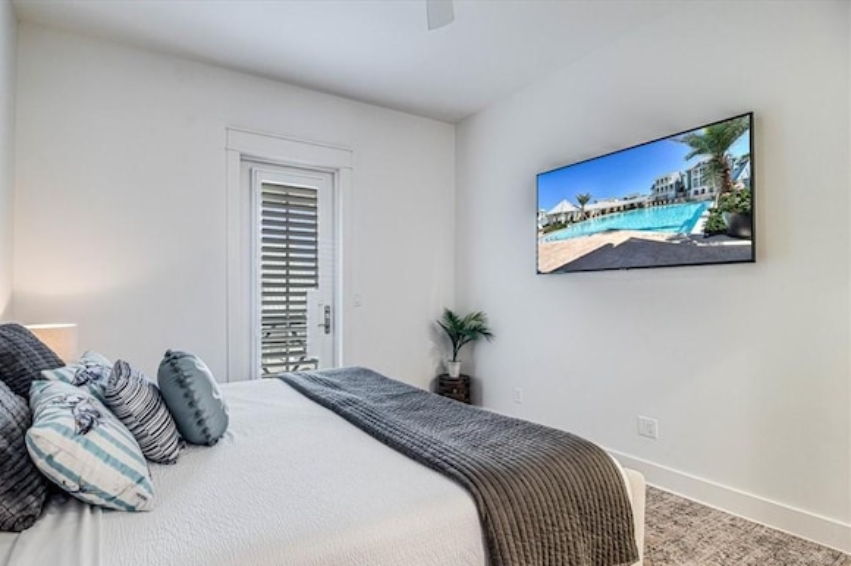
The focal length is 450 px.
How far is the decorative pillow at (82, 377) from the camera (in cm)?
142.4
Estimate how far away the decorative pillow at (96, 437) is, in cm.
102.6
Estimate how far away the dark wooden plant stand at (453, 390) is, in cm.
408.4
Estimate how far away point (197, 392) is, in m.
1.521
